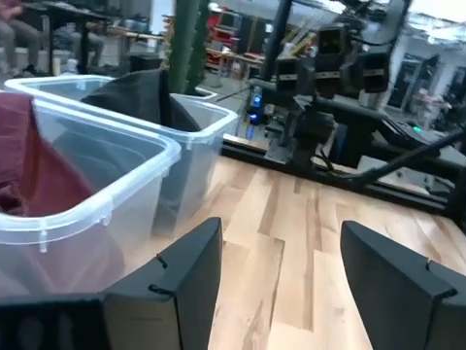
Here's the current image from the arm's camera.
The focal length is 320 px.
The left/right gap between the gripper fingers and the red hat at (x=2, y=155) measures 23.1 cm left.
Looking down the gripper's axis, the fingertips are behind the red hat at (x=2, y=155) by 16.2 cm.
